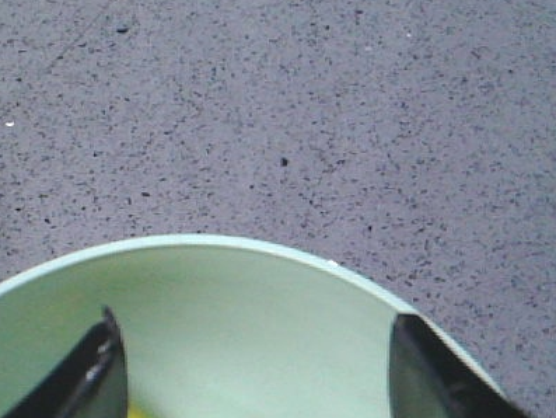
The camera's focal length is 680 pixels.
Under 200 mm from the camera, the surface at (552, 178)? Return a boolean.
false
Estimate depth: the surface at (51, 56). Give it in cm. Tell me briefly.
The surface at (51, 56) lies at roughly 36.7 cm from the camera.
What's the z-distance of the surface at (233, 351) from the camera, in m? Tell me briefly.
The surface at (233, 351) sits 0.232 m from the camera.
